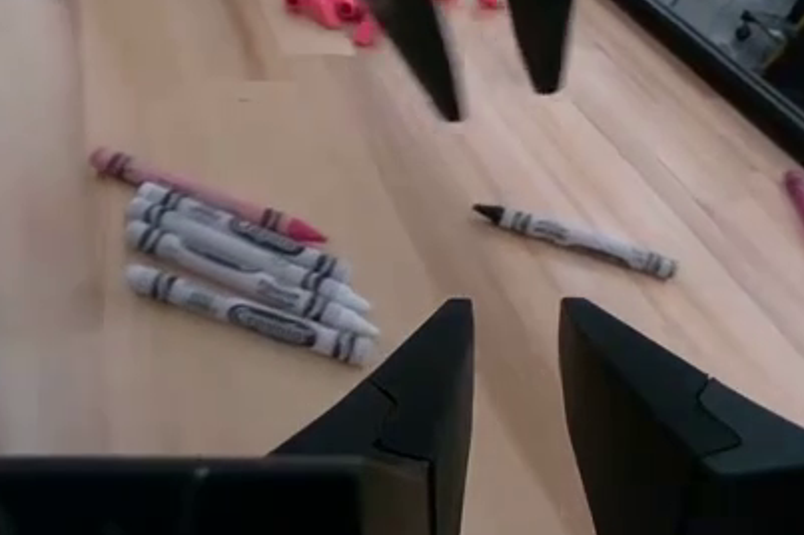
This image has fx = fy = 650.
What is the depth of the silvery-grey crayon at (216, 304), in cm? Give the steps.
True span ≈ 8.0 cm
Edges: (127, 275), (369, 355)
Span in the image = sqrt((369 - 127)^2 + (355 - 275)^2) = 255 px
Distance from the camera = focal length * true span / span in the image = 650 * 8.0 / 255 = 20.4 cm
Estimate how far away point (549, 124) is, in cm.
35.8
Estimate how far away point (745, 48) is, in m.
2.951
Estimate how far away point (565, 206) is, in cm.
30.4
